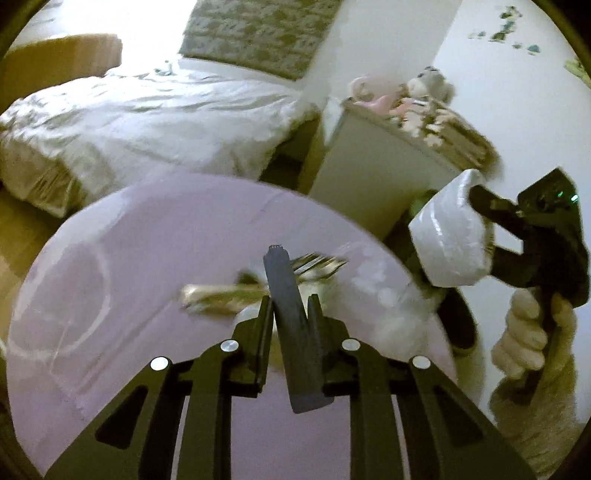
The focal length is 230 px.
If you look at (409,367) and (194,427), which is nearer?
(194,427)

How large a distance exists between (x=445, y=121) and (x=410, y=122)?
0.929ft

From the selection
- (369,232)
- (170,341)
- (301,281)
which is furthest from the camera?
(369,232)

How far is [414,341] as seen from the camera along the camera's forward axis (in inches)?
10.25

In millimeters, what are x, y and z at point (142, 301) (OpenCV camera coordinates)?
(-143, 56, 176)

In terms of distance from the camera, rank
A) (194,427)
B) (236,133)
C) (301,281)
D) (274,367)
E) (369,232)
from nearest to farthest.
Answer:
(194,427) < (274,367) < (301,281) < (236,133) < (369,232)

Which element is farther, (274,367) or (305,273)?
(305,273)

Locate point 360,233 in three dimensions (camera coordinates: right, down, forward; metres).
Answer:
(0.118, -0.012, 0.407)

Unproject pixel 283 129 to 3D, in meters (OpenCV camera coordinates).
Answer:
(-0.068, -0.629, 1.202)

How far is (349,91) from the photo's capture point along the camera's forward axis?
4.926 ft

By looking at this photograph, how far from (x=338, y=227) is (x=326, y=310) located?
0.18 m

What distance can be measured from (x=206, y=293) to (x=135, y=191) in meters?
0.19

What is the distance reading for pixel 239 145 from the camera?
744 millimetres

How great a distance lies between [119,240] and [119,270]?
0.04 meters

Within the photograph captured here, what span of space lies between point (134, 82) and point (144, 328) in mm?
2195

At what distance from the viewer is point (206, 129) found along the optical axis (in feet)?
2.21

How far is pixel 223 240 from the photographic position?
27.7 cm

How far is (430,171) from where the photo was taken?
0.72 m

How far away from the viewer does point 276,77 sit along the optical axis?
1528mm

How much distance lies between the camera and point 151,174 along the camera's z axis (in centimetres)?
40.7

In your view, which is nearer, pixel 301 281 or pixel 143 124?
pixel 301 281

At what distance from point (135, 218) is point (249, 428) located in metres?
0.26

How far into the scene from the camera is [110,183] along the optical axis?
37.6cm
